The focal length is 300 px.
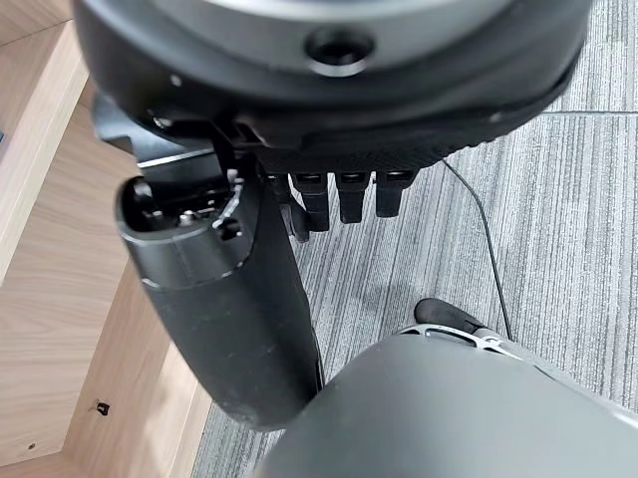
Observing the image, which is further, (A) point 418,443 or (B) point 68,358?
(B) point 68,358

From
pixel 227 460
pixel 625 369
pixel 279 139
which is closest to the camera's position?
pixel 279 139

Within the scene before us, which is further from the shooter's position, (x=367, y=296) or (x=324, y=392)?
(x=367, y=296)

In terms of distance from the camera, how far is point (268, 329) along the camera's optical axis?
0.242 ft

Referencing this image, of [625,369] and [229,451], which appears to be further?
[229,451]

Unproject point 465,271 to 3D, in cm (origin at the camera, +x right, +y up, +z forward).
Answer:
(26.9, -4.3, 55.2)

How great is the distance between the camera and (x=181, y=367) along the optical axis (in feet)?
1.906

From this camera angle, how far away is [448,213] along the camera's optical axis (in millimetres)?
584

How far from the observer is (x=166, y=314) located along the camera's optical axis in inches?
2.62

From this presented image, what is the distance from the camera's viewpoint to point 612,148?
0.524 metres

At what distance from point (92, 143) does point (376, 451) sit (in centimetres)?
62.8

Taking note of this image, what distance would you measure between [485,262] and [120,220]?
59.6 centimetres

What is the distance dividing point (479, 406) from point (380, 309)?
0.485 m

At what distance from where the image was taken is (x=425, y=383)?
0.101 m

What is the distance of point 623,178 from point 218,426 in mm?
873

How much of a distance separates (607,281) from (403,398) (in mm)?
595

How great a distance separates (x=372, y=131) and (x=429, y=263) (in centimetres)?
55.1

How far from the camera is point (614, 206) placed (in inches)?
19.95

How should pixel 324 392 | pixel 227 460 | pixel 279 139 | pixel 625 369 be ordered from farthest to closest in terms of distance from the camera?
pixel 227 460 → pixel 625 369 → pixel 324 392 → pixel 279 139

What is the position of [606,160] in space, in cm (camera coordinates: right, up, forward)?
(50.8, 15.4, 52.4)

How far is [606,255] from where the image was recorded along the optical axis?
49.6 cm

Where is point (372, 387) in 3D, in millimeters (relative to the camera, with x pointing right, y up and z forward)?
(18, -46, 99)

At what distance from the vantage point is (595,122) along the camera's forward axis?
54.1cm
